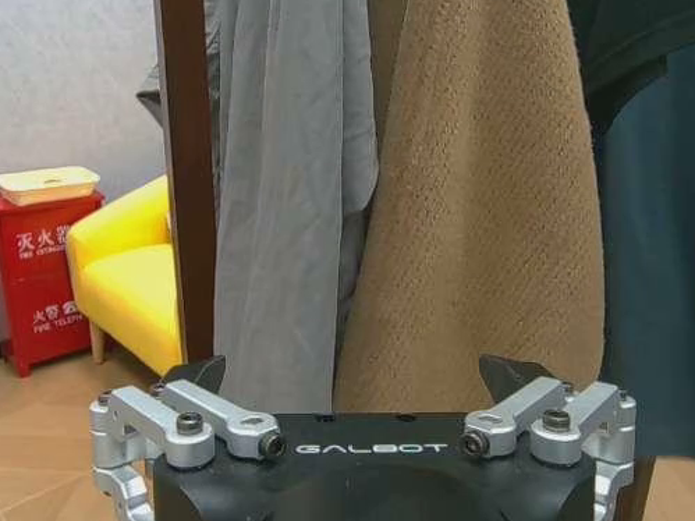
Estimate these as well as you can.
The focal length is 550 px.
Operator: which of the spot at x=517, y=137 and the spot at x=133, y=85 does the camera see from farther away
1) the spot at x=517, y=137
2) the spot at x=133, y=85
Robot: 2
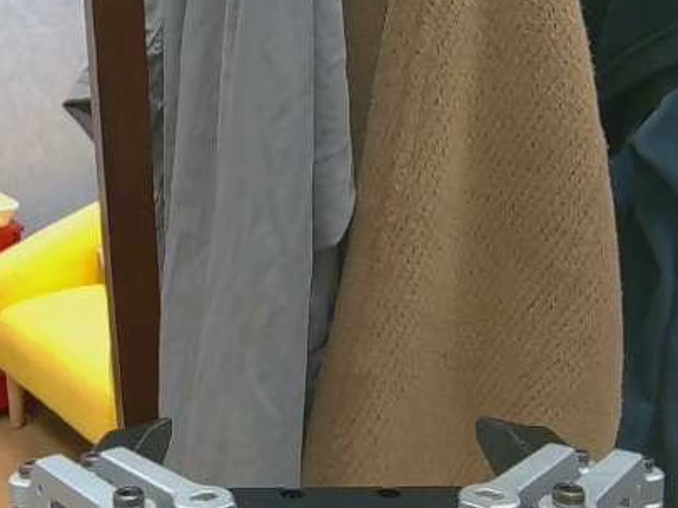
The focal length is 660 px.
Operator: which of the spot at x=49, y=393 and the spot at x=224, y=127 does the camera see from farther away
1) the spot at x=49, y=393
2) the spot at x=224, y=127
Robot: 1
